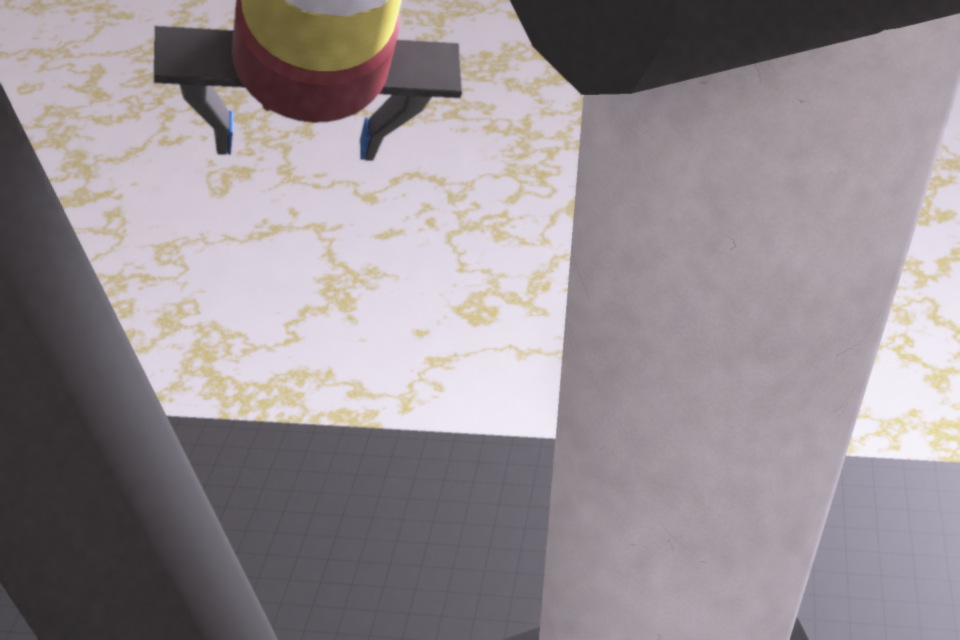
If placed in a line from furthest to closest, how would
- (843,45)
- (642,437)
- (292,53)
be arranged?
(292,53)
(642,437)
(843,45)

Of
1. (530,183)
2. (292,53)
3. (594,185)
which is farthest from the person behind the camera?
(530,183)

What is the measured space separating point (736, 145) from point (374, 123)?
17.18 inches

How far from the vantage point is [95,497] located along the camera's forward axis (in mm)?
320

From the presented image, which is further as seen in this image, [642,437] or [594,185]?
[642,437]

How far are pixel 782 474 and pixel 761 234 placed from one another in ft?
0.216

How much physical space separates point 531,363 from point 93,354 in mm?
2029

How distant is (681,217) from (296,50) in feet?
1.082

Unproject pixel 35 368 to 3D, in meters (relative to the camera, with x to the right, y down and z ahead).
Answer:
(-0.089, 0.010, 0.298)

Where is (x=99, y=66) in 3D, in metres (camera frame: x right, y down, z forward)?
(-0.838, -0.558, 3.289)

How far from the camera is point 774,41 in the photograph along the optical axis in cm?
20.1

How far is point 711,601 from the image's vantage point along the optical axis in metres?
0.316

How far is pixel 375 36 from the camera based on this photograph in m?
0.549

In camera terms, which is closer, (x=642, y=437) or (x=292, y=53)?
(x=642, y=437)

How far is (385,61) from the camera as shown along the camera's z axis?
574 millimetres

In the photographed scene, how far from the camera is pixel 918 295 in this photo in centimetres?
241.8

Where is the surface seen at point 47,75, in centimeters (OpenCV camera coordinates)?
(-94.6, -53.5, 326.7)

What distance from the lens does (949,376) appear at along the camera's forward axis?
2.246 m

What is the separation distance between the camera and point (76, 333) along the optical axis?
0.304 metres

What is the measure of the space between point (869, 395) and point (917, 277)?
13.05 inches

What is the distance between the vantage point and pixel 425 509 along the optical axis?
741mm

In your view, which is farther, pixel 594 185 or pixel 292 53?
pixel 292 53

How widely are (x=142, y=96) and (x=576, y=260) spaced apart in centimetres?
300.6
